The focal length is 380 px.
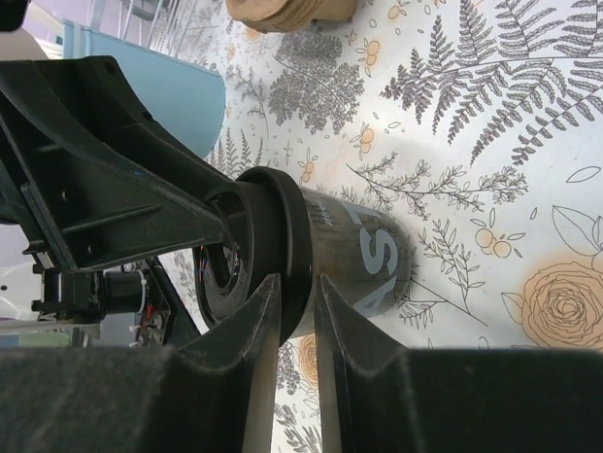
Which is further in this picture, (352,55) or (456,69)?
(352,55)

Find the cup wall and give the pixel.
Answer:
[365,253]

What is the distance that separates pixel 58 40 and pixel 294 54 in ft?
0.759

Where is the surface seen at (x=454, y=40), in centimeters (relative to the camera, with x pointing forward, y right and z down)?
(21.3, 8.6, -10.4)

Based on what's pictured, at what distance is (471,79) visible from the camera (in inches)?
8.02

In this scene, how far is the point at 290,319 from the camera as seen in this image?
0.508 feet

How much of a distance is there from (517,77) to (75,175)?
0.723ft

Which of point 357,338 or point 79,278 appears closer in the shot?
point 357,338

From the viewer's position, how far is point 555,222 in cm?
16.7

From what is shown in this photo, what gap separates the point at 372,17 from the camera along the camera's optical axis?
0.863ft

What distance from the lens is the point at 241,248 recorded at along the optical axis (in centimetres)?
17.1

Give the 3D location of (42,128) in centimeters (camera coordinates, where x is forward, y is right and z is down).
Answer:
(16.5, -11.3, -4.2)

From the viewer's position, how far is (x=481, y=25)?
7.94 inches

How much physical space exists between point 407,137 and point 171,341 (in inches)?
16.66

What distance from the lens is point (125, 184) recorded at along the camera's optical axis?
0.603 ft

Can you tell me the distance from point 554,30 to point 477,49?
0.119ft

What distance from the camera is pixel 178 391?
35 millimetres

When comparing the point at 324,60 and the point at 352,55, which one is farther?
the point at 324,60
